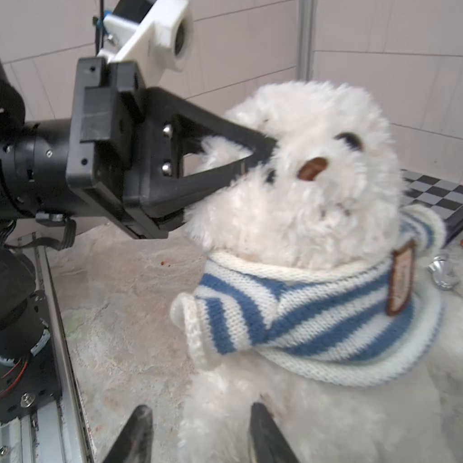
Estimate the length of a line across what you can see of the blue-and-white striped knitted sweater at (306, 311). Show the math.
Physical size ≈ 4.5 cm
Edge pixels: (305, 376), (307, 270)
Size in pixels = sqrt((307 - 305)^2 + (376 - 270)^2) = 106 px
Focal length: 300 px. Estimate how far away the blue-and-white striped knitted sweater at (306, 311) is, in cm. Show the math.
Distance = focal length * physical size / size in pixels = 300 * 4.5 / 106 = 12.7 cm
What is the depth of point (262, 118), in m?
0.173
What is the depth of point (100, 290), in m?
0.504
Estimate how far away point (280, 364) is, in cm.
14.4
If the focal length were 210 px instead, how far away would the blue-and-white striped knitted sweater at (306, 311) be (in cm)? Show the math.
Distance = focal length * physical size / size in pixels = 210 * 4.5 / 106 = 8.9 cm
